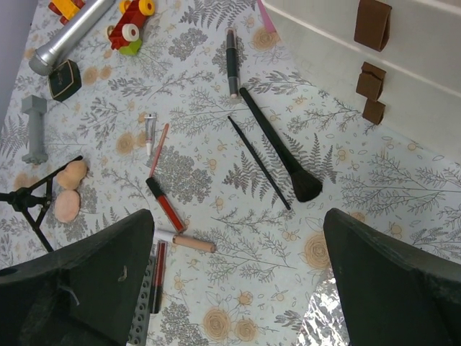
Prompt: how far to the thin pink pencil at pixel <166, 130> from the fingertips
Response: 388 mm

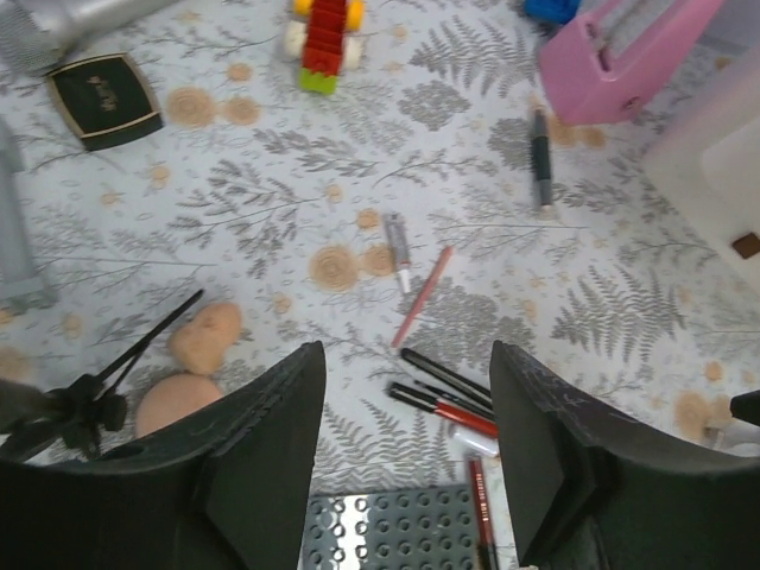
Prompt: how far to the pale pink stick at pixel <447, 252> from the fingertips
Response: 316 mm

